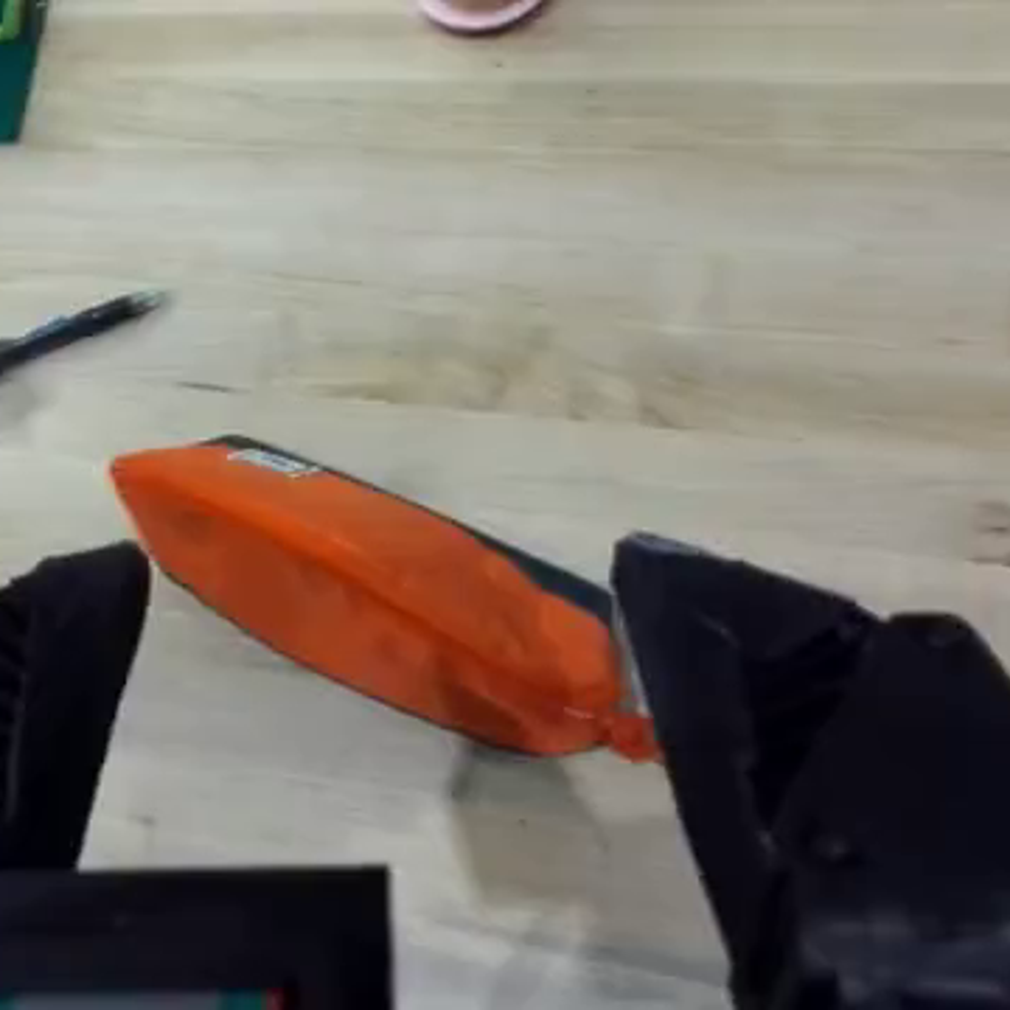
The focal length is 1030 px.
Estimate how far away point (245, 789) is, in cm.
46.1
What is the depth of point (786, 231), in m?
0.47
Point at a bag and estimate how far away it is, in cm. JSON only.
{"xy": [363, 587], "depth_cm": 38.0}
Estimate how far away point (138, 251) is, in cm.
55.7
